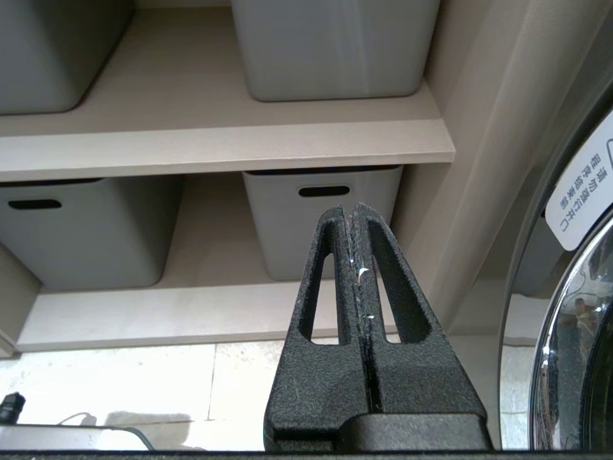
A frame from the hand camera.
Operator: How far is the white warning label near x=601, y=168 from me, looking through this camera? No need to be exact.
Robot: 22 centimeters, roughly.
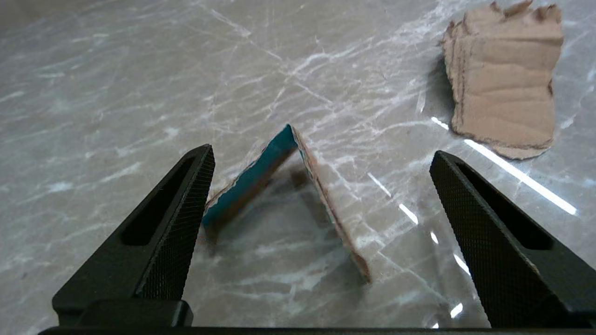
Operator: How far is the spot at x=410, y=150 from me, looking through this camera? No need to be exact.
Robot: 15 centimeters, roughly.
